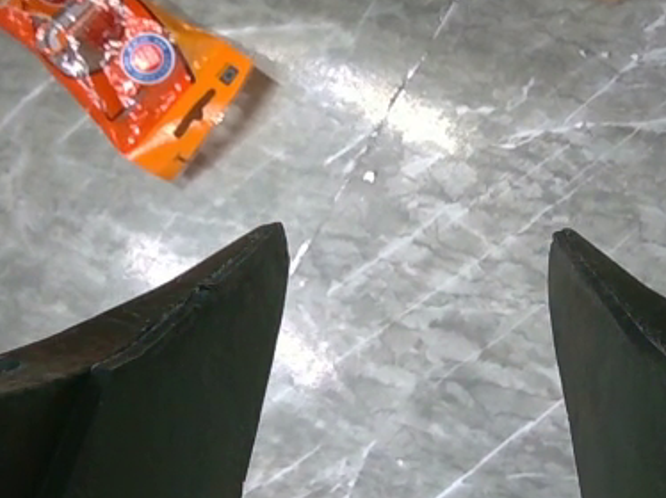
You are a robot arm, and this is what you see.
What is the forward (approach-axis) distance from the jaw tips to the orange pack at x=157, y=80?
16.3 centimetres more.
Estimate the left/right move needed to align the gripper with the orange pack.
13.1 centimetres to the left.
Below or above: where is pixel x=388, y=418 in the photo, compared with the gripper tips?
In the photo, pixel x=388, y=418 is below the gripper tips.
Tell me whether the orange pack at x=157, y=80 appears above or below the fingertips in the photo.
In the photo, the orange pack at x=157, y=80 is above the fingertips.
